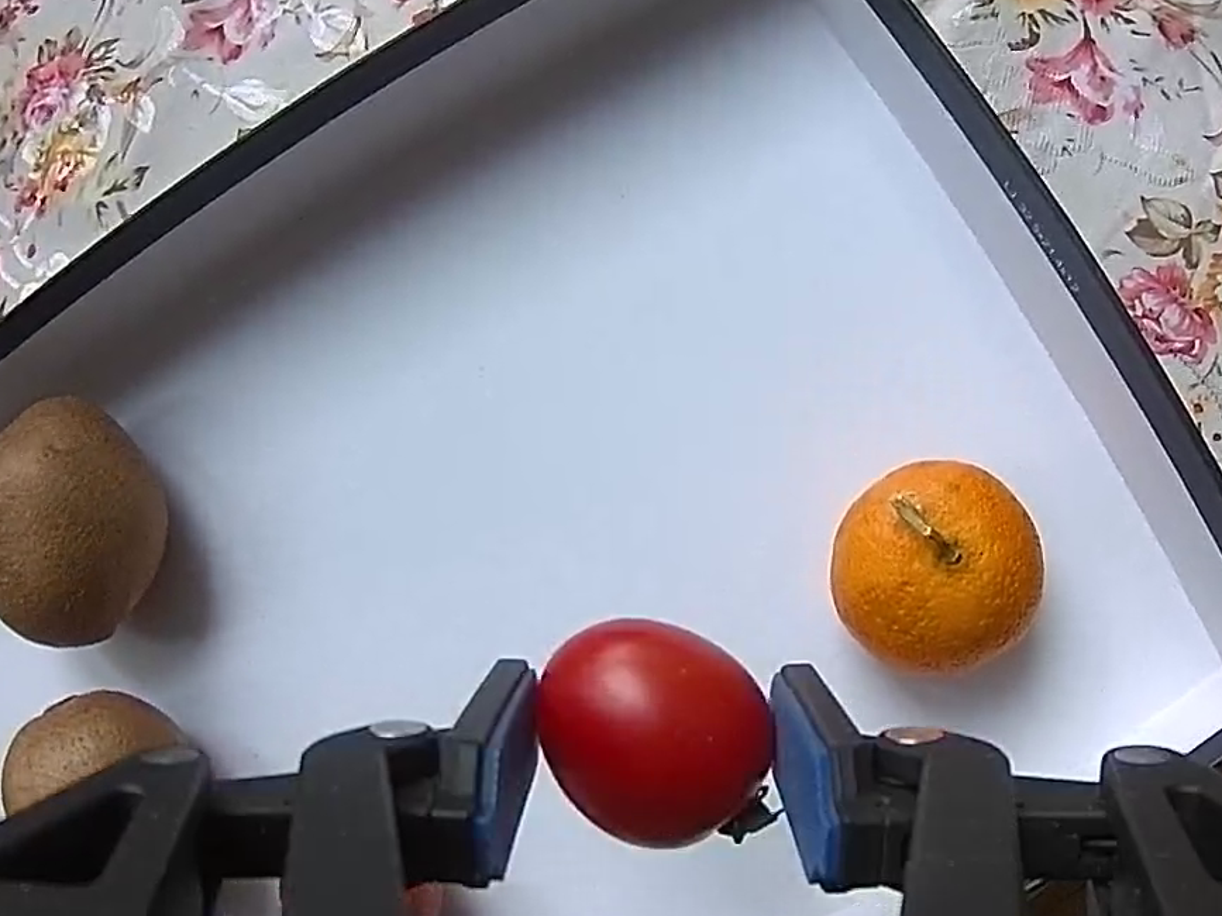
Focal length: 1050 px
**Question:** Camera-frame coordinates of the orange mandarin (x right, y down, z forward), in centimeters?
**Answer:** (5.2, 2.5, 19.0)

